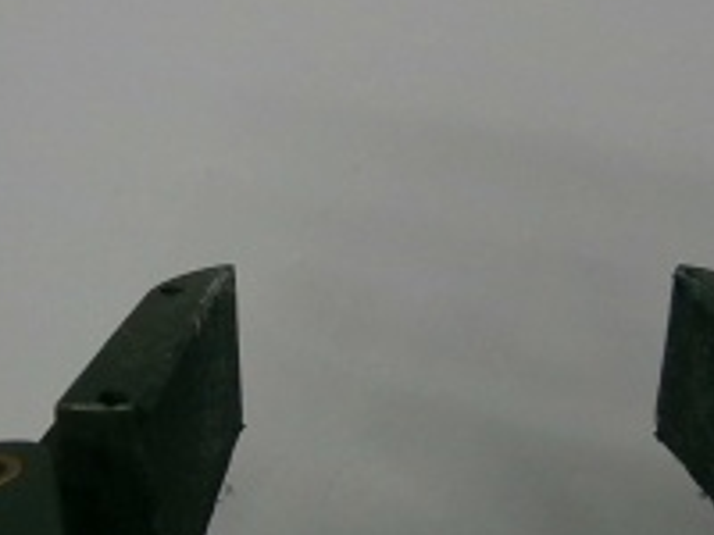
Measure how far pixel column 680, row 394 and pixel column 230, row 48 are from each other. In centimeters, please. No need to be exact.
Approx. 13cm.
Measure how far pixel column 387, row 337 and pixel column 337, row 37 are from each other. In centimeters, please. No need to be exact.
Approx. 8cm.
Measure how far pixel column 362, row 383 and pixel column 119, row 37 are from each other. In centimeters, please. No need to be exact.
Approx. 11cm.
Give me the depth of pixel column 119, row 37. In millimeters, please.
Approx. 191mm.
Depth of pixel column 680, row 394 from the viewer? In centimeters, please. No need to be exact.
Approx. 9cm.
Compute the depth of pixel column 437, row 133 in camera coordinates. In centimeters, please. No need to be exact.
Approx. 17cm.
